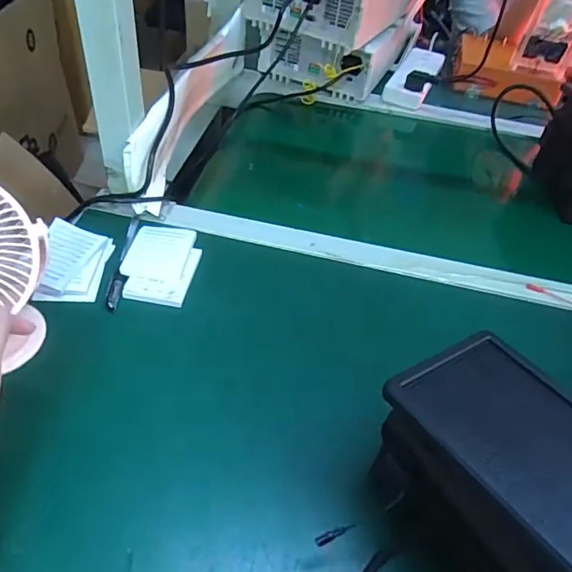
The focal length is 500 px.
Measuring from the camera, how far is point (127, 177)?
58.4cm

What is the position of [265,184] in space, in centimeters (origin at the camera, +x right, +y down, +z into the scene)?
(-4.0, -19.6, 96.0)

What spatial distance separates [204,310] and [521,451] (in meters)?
0.342

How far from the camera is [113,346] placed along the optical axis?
491mm

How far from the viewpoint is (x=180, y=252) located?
1.880ft

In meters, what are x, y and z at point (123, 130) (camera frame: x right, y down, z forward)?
(-0.178, -0.170, 0.545)

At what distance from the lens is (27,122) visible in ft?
4.915

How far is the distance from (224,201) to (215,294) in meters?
0.408

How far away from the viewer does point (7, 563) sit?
33.7 centimetres

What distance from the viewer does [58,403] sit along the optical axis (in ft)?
1.402

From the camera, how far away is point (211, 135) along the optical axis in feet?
3.150

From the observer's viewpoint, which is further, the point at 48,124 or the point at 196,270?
the point at 48,124

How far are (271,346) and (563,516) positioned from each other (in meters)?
0.314

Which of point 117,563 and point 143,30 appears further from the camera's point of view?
point 143,30

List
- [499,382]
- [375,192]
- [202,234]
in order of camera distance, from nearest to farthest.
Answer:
[499,382] < [202,234] < [375,192]

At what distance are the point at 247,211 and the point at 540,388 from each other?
0.699 m

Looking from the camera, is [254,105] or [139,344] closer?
[139,344]

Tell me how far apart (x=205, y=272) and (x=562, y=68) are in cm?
82.1

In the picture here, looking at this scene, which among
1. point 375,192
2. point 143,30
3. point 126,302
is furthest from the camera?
point 143,30

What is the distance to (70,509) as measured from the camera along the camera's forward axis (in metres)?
0.376

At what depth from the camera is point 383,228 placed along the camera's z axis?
102.8 centimetres

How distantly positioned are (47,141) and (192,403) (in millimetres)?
1387

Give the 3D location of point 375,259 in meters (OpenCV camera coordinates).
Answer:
(0.110, -0.032, 0.614)
